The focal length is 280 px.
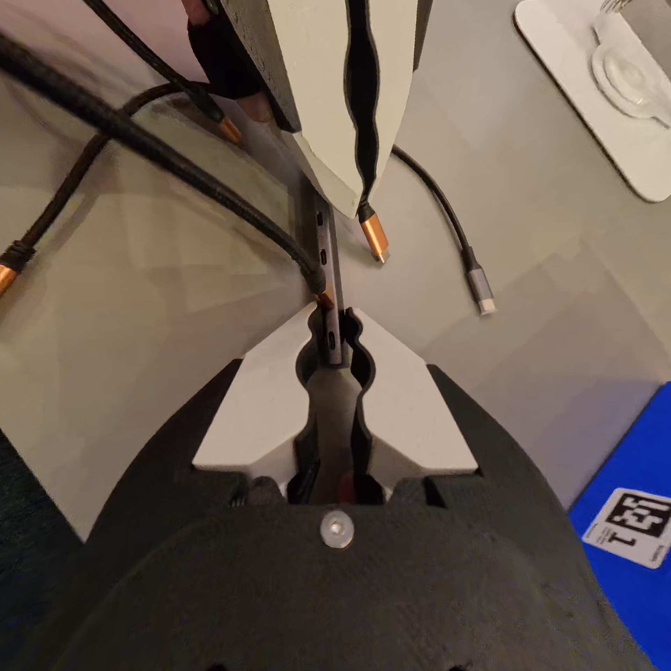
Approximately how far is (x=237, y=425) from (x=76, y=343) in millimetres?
101

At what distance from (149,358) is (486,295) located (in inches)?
7.49

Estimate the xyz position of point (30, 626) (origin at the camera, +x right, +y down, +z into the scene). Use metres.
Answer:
(-0.149, 0.143, 0.138)

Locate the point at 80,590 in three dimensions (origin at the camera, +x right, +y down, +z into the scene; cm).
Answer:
(-4.1, 4.1, 4.5)

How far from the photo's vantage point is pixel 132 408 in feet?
0.399

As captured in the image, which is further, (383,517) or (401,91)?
(401,91)

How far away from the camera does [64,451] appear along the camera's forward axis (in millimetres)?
112

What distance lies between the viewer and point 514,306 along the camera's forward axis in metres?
0.190

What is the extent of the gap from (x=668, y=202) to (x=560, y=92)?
143 mm

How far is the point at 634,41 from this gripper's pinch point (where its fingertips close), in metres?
0.460

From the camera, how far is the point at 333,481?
13.7cm

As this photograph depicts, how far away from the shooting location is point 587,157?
9.67 inches

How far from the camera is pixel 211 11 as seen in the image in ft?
0.258

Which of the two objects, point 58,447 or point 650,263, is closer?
point 58,447

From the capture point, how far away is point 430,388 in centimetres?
8.5

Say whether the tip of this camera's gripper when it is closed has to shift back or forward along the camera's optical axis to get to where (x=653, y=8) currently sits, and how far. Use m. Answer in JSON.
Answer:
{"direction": "forward", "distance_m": 0.191}

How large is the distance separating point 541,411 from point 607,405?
2.31 inches

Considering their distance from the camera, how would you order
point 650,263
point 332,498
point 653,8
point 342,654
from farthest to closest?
point 653,8 > point 650,263 > point 332,498 > point 342,654

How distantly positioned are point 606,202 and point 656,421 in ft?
0.590

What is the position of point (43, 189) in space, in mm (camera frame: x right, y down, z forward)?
(-136, -68, 131)

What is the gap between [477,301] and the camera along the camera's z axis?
18.1cm

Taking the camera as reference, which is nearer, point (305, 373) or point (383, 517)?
point (383, 517)

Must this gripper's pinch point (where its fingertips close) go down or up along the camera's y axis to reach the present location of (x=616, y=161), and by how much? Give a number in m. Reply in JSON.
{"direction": "up", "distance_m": 0.140}

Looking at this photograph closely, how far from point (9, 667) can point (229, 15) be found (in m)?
0.279

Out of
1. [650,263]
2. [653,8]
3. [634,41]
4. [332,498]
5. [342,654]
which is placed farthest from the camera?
[653,8]

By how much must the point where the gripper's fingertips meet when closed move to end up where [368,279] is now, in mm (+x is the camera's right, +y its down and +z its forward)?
(19, -18, 13)

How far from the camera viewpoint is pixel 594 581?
47 mm
